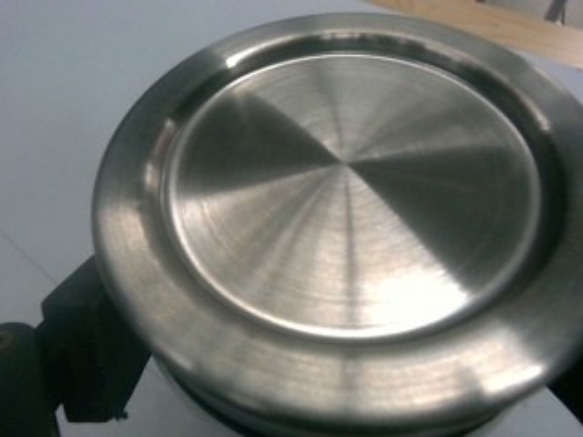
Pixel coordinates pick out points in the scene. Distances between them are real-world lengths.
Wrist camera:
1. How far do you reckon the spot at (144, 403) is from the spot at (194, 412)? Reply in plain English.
Straight line: 19 mm.
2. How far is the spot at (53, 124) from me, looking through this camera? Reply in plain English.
Looks like 235 mm.
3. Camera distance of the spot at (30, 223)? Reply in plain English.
It's about 190 mm away.
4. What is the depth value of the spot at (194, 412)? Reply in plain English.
About 138 mm.
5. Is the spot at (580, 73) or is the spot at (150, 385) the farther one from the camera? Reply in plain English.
the spot at (580, 73)
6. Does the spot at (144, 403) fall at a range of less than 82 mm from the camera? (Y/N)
N
